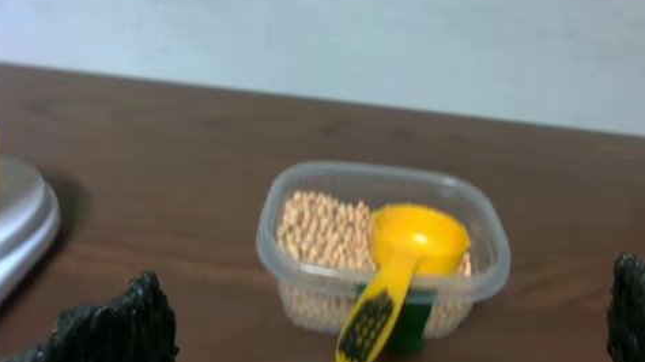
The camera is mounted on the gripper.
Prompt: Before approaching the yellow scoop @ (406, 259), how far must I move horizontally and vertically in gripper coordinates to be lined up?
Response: right: 0.01 m, then down: 0.09 m

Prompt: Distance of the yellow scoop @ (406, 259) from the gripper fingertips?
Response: 0.17 m

